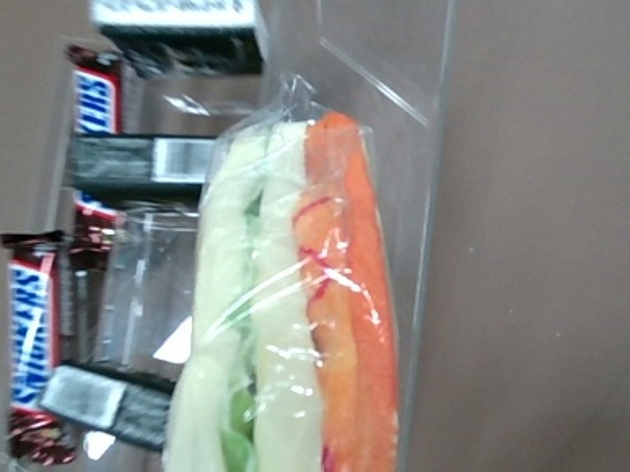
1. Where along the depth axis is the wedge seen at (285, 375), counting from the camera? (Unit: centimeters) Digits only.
10.8
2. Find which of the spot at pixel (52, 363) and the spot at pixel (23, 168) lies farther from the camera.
spot at pixel (23, 168)
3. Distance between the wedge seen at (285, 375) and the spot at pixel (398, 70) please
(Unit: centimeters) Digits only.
19.6
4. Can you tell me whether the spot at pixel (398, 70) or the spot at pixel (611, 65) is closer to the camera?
spot at pixel (398, 70)
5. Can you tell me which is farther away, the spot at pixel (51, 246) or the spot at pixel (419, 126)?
spot at pixel (51, 246)
